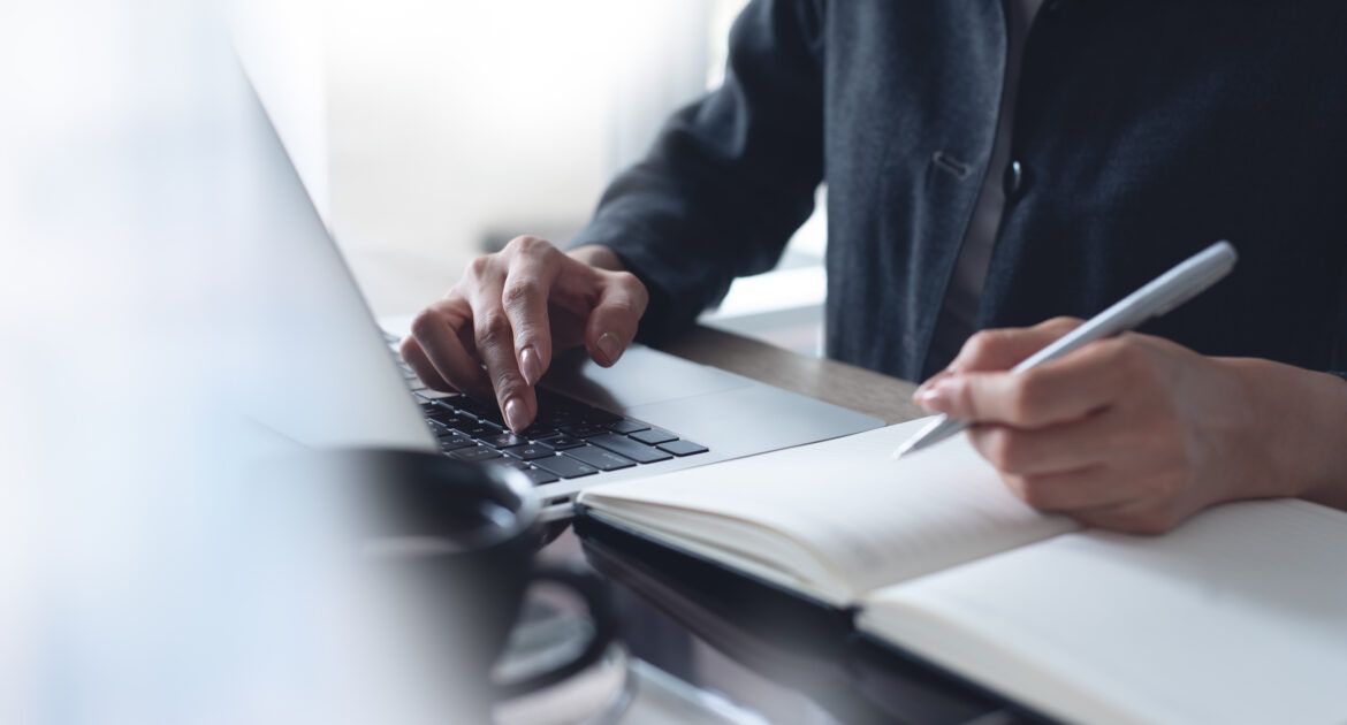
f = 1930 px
Q: Measure the width of the white stylus pen at (1111, 322) from the image. Use millimetres.
A: 8
Q: Report the depth value at the laptop keyboard at (547, 439). Use millimetres.
A: 714
